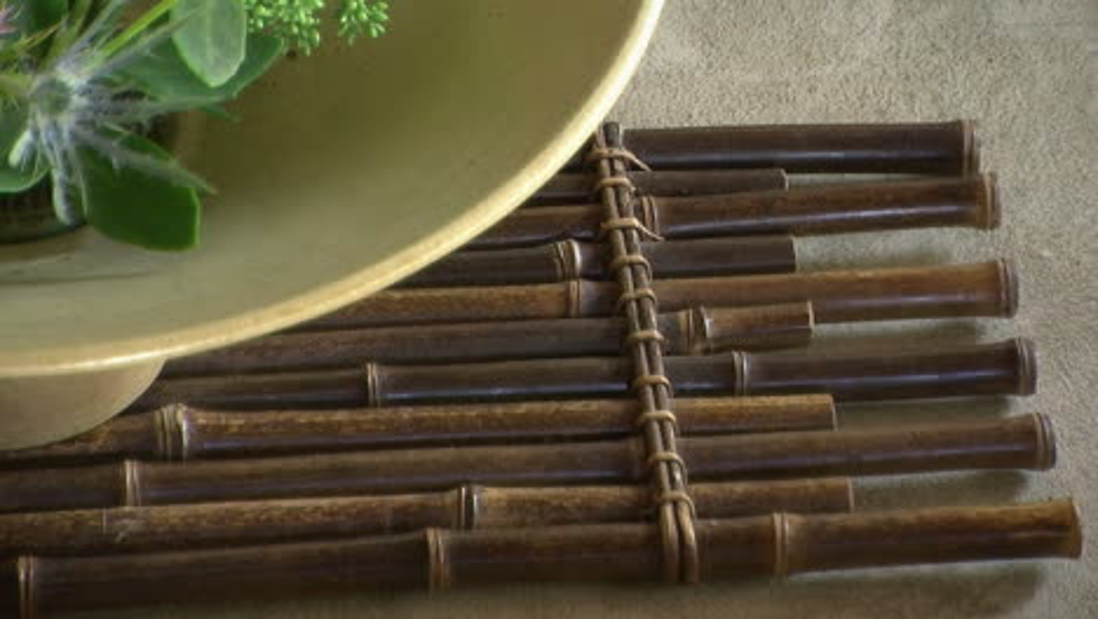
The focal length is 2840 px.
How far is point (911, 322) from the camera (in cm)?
120.7
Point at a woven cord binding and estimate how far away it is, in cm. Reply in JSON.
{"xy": [644, 352], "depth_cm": 112.7}
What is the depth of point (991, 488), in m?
1.14
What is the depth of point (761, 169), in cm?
122.2
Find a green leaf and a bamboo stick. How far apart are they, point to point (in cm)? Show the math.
Green leaf: pixel (191, 87), depth ~ 97.1 cm
Bamboo stick: pixel (613, 376), depth ~ 112.4 cm
Difference across the image ~ 18.0 cm
Depth difference = 112.4 - 97.1 = 15.3 cm
Distance = sqrt(difference across the image**2 + depth difference**2) = sqrt(18.0**2 + 15.3**2) = 23.6 cm
